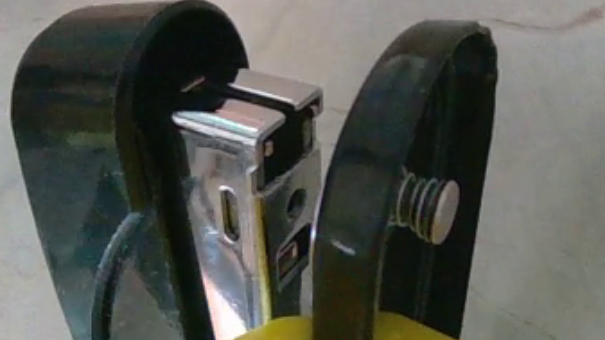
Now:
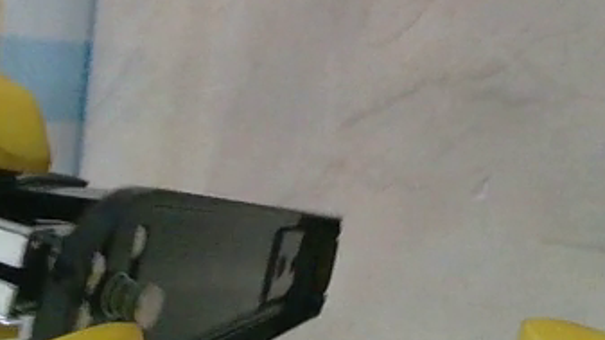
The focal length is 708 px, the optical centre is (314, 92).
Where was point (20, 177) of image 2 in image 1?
moved
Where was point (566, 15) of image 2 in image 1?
hidden
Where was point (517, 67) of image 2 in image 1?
hidden
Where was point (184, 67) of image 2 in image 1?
out of view
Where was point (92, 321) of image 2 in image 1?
on the gripper
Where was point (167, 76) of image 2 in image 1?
out of view
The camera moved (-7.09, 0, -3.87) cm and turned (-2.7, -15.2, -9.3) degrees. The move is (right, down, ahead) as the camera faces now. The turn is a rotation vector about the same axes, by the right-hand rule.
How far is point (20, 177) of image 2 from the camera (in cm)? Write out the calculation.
In image 1: it moved, so can't triangulate
Depth by eye ≈ 13.0 cm
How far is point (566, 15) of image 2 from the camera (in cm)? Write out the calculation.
In image 1: hidden, so can't triangulate
Depth by eye ≈ 24.2 cm
